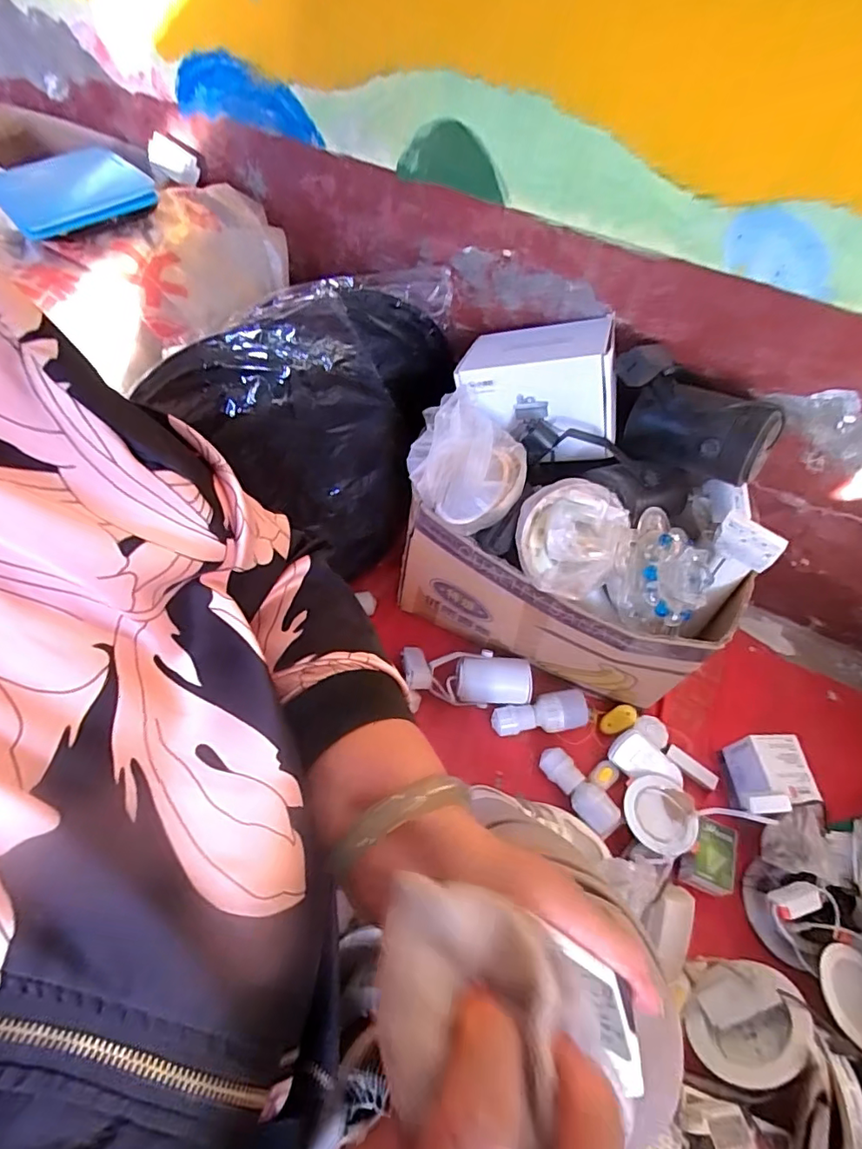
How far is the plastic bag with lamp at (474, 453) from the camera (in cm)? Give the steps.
Edge pixels: (426, 414), (516, 503)
Actual size ≈ 15.7 cm
Size in pixels = √((516 - 426)² + (503 - 414)²) = 127 px
Focal length ≈ 530 px
Depth = focal length · actual size / size in pixels = 530 · 15.7 / 127 = 65.5 cm
